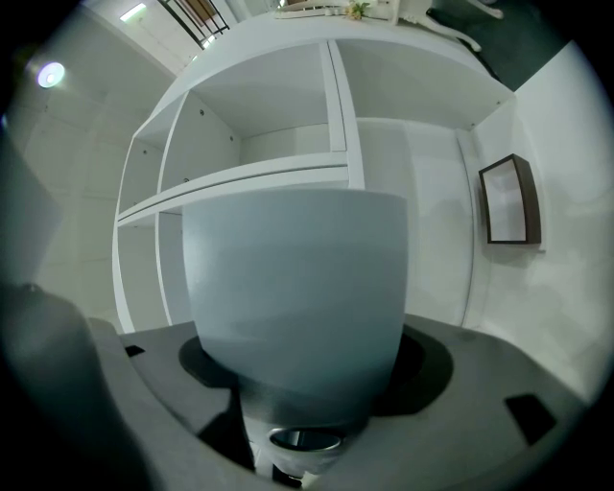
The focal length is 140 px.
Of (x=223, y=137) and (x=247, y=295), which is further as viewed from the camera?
(x=223, y=137)

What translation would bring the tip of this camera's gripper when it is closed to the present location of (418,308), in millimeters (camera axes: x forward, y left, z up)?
(240, -330, -144)

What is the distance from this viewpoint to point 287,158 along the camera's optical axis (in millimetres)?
142

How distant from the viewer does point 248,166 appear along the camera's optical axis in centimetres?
15.0

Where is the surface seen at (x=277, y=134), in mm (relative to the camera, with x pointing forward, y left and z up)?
(389, 98, 335)

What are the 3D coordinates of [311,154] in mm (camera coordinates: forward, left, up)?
(138, -2, 90)

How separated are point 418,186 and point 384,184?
107 millimetres

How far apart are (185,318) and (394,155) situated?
2.146 ft

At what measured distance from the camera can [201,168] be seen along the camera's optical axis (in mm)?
270

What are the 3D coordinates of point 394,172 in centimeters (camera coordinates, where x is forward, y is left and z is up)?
(34.9, -23.9, 19.5)

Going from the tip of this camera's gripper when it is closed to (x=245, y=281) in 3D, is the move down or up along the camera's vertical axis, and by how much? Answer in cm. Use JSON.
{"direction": "up", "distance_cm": 4.0}

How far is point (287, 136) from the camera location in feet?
1.264

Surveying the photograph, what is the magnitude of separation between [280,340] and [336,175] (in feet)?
0.459

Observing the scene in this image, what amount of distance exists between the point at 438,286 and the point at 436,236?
0.149m

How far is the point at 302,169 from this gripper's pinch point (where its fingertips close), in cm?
13.3

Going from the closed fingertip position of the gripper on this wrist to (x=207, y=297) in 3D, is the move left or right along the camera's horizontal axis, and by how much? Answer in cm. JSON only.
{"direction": "left", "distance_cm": 3.2}

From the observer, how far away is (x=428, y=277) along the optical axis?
13.45 inches

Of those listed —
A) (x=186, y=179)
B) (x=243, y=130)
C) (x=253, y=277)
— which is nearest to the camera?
(x=253, y=277)

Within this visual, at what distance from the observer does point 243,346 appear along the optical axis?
4.7 cm

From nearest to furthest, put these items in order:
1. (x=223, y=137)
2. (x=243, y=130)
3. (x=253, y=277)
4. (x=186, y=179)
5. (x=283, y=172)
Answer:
(x=253, y=277), (x=283, y=172), (x=186, y=179), (x=223, y=137), (x=243, y=130)

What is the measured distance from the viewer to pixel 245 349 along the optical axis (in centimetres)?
4.7

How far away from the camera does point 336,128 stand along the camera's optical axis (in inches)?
5.27

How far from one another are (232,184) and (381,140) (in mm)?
427

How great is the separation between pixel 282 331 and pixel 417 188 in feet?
1.538

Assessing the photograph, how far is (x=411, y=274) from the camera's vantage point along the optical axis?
1.148ft

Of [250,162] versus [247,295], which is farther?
[250,162]
